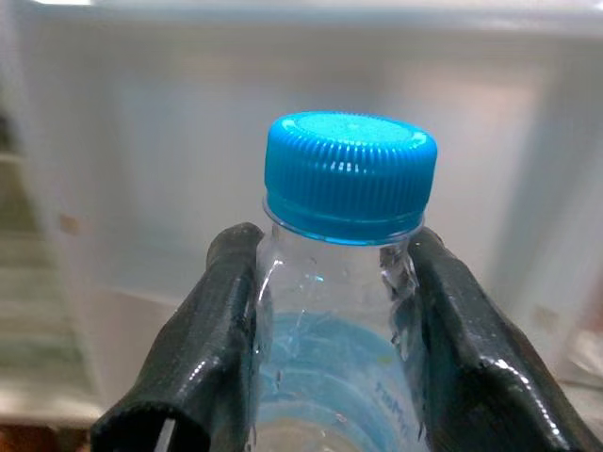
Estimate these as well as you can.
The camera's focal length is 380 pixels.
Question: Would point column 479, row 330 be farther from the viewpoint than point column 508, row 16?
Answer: no

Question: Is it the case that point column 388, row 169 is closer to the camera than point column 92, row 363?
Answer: yes

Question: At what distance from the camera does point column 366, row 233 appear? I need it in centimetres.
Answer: 6.6 cm

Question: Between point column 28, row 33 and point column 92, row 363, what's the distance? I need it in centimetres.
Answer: 27.0 cm

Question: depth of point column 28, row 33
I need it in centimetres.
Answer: 23.2 cm

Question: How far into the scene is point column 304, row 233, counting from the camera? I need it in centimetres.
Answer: 6.9 cm

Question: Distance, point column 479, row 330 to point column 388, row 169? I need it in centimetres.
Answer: 3.0 cm

